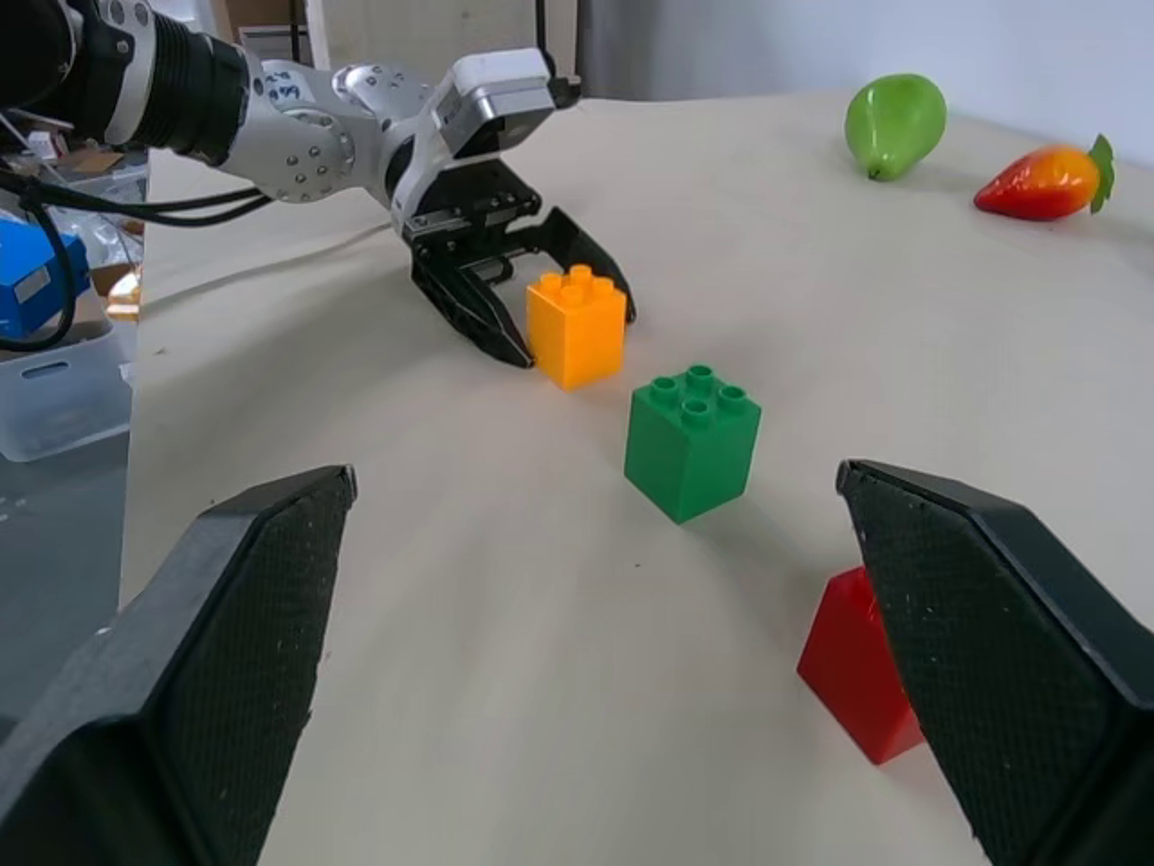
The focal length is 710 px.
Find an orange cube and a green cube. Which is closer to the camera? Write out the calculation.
Orange cube: pixel (579, 307), depth ≈ 29.5 cm
Green cube: pixel (695, 423), depth ≈ 22.9 cm
Compare the depths: 22.9 < 29.5
Answer: green cube
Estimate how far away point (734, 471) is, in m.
0.248
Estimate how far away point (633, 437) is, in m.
0.254
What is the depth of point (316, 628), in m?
0.086
